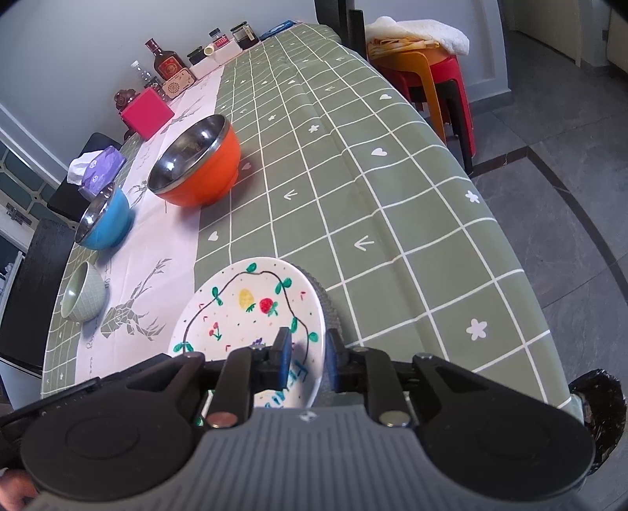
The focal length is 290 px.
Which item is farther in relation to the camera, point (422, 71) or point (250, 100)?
point (422, 71)

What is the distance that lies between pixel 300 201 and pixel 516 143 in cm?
132.1

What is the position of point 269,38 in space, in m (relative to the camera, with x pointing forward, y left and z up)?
(0.771, 0.137, 0.766)

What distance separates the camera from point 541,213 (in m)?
0.856

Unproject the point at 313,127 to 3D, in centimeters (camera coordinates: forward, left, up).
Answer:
(33.9, -0.5, 17.1)

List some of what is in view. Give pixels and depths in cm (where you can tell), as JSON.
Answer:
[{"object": "grey textured plate", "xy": [328, 303]}, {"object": "blue bowl", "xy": [106, 224], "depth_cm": 39.6}, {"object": "tissue pack", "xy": [102, 165], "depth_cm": 65.5}, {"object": "orange bowl", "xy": [204, 169], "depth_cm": 28.9}, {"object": "pink box", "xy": [147, 112], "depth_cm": 66.3}, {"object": "table", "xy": [393, 197], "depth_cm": 23.7}]

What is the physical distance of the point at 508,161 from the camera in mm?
1014

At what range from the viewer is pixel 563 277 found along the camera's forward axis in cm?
72.3

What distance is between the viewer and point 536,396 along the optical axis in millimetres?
123

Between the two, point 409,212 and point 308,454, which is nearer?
point 308,454

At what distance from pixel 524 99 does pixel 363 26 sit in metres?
1.325

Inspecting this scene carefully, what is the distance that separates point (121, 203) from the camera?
0.422 m

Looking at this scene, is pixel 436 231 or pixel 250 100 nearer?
pixel 436 231

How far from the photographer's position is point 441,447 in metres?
0.045

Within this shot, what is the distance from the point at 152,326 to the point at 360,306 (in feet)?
0.767

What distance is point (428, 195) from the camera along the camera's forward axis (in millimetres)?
224

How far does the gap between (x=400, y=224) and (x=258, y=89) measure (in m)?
0.465

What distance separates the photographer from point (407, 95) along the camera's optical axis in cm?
83.1
